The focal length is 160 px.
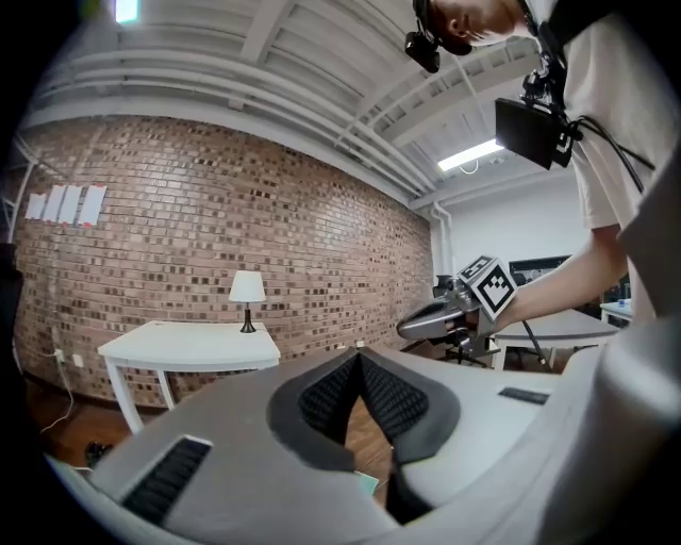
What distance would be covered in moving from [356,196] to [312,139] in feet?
2.610

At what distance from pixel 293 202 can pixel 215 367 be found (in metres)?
1.262

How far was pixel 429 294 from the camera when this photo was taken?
2.654 metres

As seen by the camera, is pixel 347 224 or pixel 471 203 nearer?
pixel 347 224

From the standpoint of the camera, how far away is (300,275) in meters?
1.291

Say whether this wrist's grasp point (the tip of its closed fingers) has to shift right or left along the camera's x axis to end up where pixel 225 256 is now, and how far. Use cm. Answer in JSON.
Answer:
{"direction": "left", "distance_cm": 85.5}

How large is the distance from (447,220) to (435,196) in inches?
22.45

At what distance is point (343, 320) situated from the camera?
4.953 ft

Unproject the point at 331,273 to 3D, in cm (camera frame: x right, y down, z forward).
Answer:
(-14.8, 4.4, 147.6)

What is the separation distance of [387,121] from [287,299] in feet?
7.036

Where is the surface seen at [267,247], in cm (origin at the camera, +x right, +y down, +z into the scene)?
(-60.8, -15.9, 114.0)

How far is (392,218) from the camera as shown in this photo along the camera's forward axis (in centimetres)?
213.3

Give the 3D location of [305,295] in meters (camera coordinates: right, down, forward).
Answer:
(-0.348, 0.227, 1.306)

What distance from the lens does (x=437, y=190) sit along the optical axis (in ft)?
6.876

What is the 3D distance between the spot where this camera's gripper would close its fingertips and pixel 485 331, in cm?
22.2

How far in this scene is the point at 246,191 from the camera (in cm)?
104.3

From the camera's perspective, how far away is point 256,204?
3.594ft

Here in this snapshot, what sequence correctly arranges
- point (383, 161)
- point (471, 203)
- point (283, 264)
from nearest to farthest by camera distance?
point (283, 264) < point (383, 161) < point (471, 203)

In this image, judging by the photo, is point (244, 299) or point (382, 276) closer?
point (244, 299)

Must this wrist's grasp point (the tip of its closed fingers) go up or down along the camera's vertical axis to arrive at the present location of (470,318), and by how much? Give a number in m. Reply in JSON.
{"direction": "down", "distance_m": 0.024}

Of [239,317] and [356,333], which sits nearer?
[239,317]

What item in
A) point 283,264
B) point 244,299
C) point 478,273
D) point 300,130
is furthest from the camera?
point 300,130

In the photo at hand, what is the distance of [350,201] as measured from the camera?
1684 mm

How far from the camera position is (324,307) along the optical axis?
139.8 cm

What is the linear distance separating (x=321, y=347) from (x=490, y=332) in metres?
1.382

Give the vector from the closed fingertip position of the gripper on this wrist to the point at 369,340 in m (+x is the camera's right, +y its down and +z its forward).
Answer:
(0.242, 0.754, 1.590)

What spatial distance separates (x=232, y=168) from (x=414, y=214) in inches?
102.25
